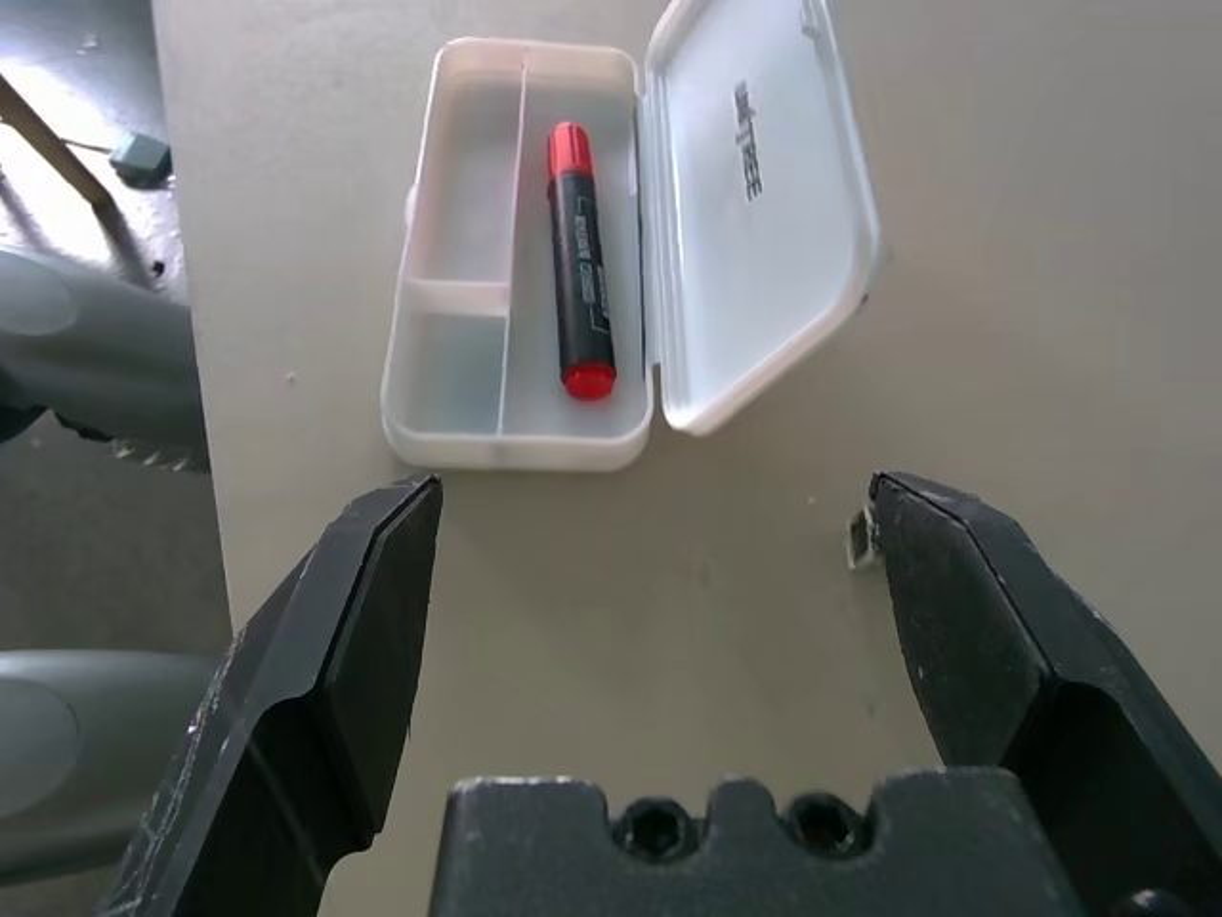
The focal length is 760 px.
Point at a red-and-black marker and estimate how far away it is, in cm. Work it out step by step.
Position in the image: (583, 258)
Edges: (554, 263), (601, 260)
Size in pixels = √((601 - 554)² + (263 - 260)²) = 47 px
True size ≈ 1.7 cm
Depth = focal length · true size / size in pixels = 760 · 1.7 / 47 = 27.5 cm
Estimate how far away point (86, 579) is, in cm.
94.6
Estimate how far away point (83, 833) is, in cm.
31.8
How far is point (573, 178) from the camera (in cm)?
28.8
